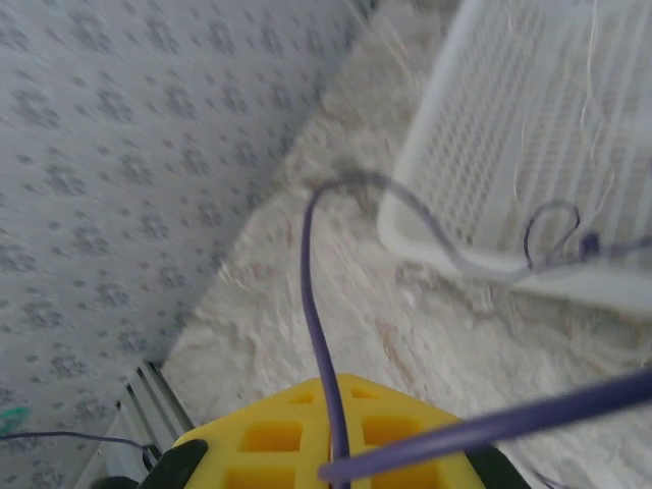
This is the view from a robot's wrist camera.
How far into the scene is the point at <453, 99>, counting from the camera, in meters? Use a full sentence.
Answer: The camera is separated from the point at <453, 99> by 0.320m.
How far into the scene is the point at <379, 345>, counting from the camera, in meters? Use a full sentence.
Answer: The camera is separated from the point at <379, 345> by 0.368m.
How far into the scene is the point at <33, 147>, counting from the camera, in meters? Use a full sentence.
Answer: The camera is separated from the point at <33, 147> by 0.477m.
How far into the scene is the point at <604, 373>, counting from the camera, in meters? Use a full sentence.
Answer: The camera is separated from the point at <604, 373> by 0.253m.
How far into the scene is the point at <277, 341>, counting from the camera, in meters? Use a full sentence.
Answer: The camera is separated from the point at <277, 341> by 0.455m.
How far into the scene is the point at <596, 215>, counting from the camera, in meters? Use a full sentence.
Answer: The camera is separated from the point at <596, 215> by 0.292m.
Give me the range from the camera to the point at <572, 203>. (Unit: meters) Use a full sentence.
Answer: The estimated depth of the point at <572, 203> from the camera is 0.307m.
